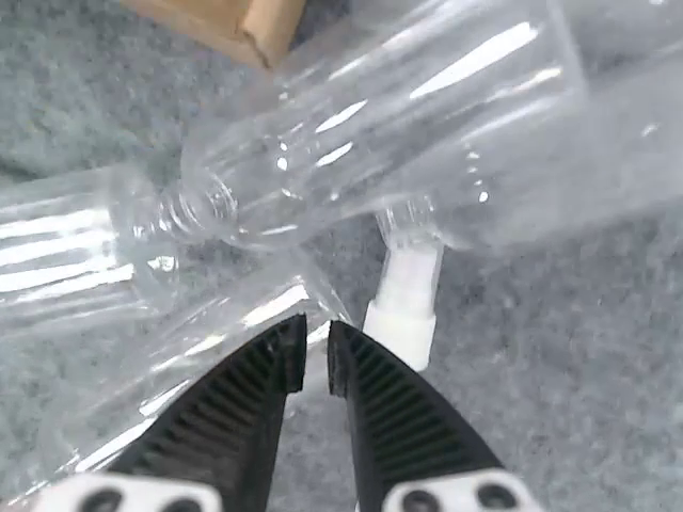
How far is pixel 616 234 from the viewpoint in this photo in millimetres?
165

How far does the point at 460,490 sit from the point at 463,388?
10.6cm

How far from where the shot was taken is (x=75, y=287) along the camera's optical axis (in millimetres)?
160

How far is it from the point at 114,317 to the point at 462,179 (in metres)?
0.126

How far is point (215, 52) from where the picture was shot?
14.3cm

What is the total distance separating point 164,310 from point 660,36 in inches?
7.14

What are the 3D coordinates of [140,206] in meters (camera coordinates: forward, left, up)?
(0.154, 0.068, 0.016)

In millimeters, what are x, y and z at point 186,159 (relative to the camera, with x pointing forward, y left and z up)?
(151, 52, 30)

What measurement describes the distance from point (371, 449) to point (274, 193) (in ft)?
0.293

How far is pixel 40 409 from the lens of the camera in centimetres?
17.3

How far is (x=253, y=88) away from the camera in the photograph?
146 millimetres

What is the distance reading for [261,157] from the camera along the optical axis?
0.495 ft

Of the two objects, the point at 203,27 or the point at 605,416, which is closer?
the point at 203,27

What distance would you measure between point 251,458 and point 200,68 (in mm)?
112

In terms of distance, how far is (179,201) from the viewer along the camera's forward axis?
154mm

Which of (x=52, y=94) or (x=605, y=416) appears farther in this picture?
(x=605, y=416)

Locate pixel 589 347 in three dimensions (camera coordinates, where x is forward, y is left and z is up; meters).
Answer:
(0.178, -0.088, -0.033)

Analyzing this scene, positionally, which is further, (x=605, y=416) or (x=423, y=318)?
(x=605, y=416)

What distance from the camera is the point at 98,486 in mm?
74

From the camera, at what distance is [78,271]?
0.158 m

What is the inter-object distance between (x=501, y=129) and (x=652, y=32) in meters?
0.053
